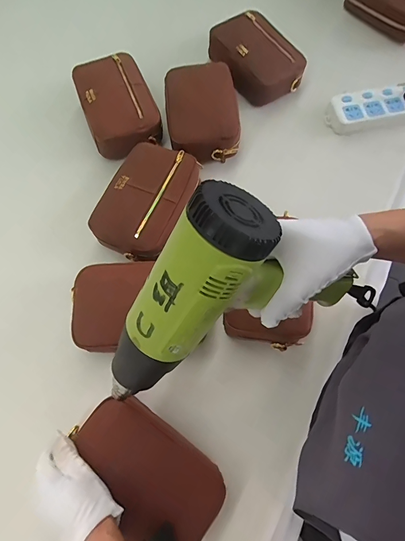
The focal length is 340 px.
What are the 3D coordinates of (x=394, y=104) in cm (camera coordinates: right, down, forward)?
(35.6, -30.6, 63.1)

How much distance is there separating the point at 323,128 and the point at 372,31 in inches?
10.47

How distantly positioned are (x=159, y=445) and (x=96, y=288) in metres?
0.226

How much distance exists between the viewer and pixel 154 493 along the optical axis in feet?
1.283

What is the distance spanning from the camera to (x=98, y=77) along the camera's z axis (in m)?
0.593

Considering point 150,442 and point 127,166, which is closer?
point 150,442

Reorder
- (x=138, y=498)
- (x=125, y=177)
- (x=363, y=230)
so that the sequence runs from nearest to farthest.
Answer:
(x=363, y=230)
(x=138, y=498)
(x=125, y=177)

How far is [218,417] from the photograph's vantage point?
0.487 metres

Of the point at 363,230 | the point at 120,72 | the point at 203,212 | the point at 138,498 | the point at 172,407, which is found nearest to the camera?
the point at 203,212

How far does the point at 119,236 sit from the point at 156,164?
0.446 feet

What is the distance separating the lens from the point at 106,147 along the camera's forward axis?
1.930 ft

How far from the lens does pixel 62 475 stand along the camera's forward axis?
383mm

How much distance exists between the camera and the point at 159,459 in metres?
0.408

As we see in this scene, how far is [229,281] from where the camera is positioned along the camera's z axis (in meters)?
0.240

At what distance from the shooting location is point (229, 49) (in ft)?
2.056

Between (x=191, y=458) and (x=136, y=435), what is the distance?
7.5 centimetres

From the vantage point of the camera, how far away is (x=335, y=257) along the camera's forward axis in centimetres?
28.3

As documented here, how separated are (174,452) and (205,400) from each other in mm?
92

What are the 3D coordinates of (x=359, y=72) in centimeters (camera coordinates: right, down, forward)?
(38.8, -48.9, 84.4)

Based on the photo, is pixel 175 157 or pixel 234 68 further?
pixel 234 68

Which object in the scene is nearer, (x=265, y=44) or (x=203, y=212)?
(x=203, y=212)

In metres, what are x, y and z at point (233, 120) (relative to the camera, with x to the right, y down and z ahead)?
(0.053, -0.256, 0.583)

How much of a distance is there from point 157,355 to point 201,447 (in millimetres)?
250
